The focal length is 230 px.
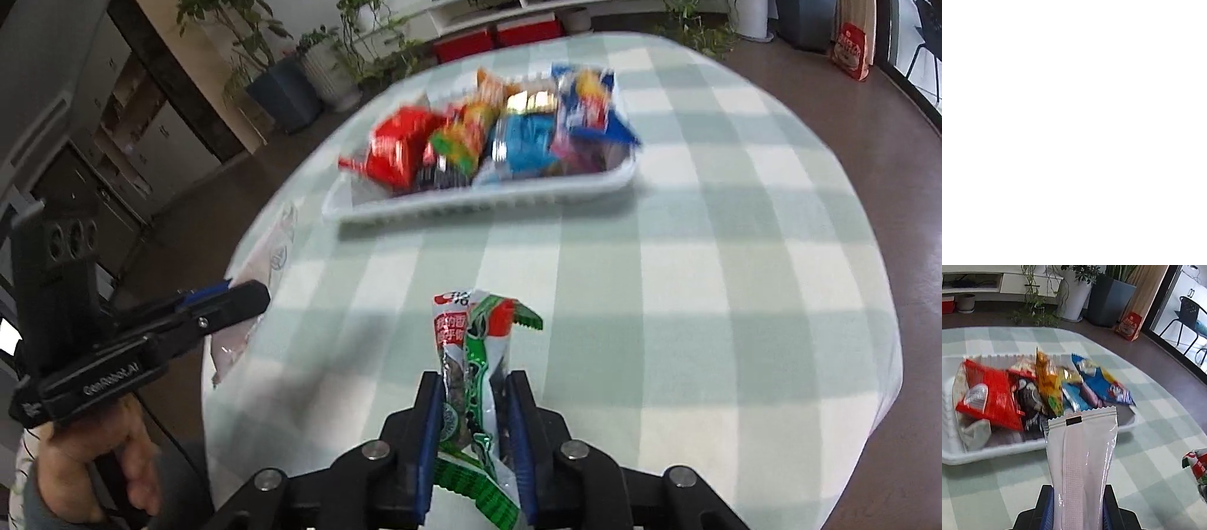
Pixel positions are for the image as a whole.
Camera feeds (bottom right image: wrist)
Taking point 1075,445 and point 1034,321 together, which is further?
point 1034,321

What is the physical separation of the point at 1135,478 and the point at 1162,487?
4.5cm

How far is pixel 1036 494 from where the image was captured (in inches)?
9.02

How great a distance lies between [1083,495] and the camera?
104 mm

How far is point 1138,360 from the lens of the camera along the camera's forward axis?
2060 mm

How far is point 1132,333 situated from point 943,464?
7.784ft

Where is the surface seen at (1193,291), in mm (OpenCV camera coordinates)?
(1663, -1588, 2721)

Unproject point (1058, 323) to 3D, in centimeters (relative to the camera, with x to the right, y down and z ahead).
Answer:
(-15.2, -69.9, 208.0)

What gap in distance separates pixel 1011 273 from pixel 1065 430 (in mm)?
1939

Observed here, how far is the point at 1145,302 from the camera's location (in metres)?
2.498

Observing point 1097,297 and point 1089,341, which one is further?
point 1097,297

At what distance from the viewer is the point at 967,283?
5.489 ft

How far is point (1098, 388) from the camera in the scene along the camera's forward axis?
0.334 metres

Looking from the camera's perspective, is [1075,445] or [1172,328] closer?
[1075,445]

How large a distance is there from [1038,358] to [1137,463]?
208mm

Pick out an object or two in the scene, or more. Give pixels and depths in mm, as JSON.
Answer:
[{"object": "white tray", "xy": [942, 434], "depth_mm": 238}, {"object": "long pale pink snack packet", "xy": [1081, 478], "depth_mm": 109}]

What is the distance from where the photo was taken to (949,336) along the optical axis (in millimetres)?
434

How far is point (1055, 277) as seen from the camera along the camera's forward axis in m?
1.878
